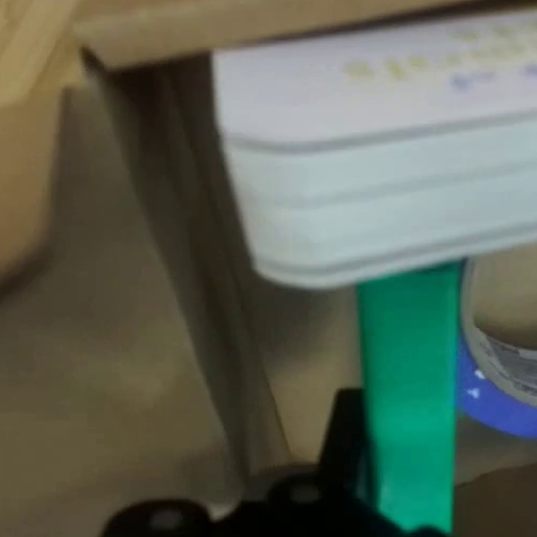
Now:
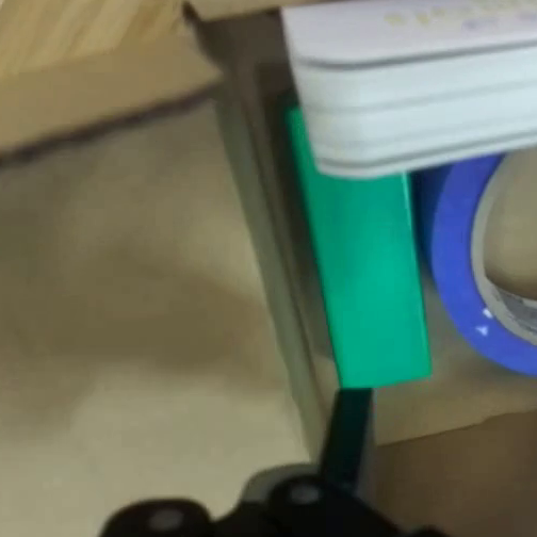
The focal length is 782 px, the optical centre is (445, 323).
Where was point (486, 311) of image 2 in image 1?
[478, 372]
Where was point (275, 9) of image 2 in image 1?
[204, 53]
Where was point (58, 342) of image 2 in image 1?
out of view
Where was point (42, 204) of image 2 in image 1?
out of view
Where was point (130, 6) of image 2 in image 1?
[50, 32]
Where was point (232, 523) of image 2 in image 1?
on the gripper
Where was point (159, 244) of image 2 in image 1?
[65, 350]
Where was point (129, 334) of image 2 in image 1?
[33, 458]
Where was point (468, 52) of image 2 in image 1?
[455, 129]
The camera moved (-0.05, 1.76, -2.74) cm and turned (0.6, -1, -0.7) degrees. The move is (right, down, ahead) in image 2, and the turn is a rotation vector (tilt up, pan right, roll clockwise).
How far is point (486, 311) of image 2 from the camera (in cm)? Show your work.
Same point in image 1: (478, 372)
Lens distortion: small
Without the rotation = (478, 372) rotated by (-0.6, 1, 0.7) degrees = (491, 381)
Disparity in y = 381 − 311 = 70 px
Pixels from centre = 381 − 323 = 58 px
Depth = (focal length × move down − pixels from centre × move ahead) ÷ disparity = (782 × 1.76 − 58 × (-2.74)) ÷ 70 = (1376.32 − (-158.92)) ÷ 70 = 1535.24 ÷ 70 = 21.9 cm
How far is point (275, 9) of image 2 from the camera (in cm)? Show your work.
Same point in image 1: (204, 53)
Lens distortion: small
Without the rotation = (204, 53) rotated by (-0.6, 1, 0.7) degrees = (223, 61)
Disparity in x = 223 − 275 = -52 px
Pixels from centre = 223 − 445 = -222 px
Depth = (focal length × move right − pixels from centre × move ahead) ÷ disparity = (782 × (-0.05) − (-222) × (-2.74)) ÷ (-52) = (-39.1 − 608.28) ÷ (-52) = -647.38 ÷ (-52) = 12.4 cm
